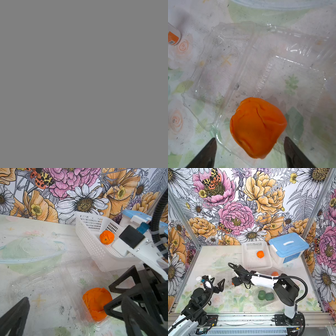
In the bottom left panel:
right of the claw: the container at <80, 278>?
yes

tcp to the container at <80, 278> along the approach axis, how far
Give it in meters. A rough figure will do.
~0.17 m

